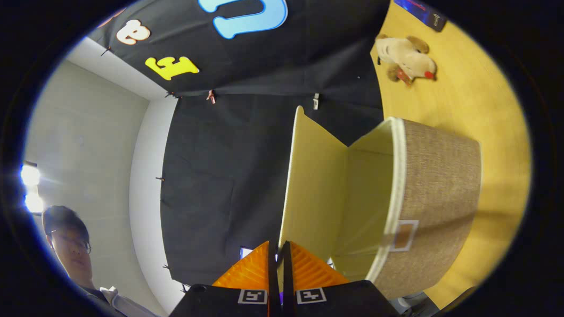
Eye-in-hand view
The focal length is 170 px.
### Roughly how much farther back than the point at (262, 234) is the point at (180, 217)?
Around 0.166m.

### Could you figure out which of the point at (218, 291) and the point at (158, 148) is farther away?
The point at (158, 148).

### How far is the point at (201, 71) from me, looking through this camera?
Around 0.952m.

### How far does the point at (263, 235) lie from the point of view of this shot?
Around 0.942m.

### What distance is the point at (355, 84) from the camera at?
Around 0.844m.

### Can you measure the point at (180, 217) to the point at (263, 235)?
Around 0.696m.

